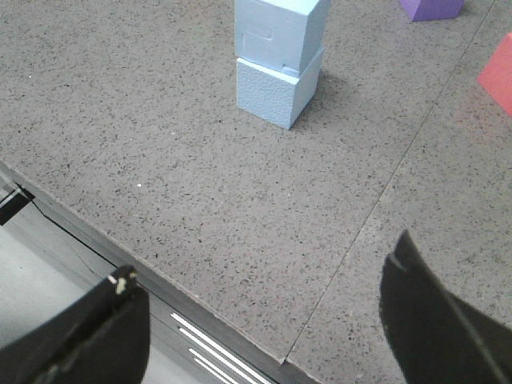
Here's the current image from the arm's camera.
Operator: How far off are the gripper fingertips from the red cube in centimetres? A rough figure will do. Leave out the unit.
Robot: 41
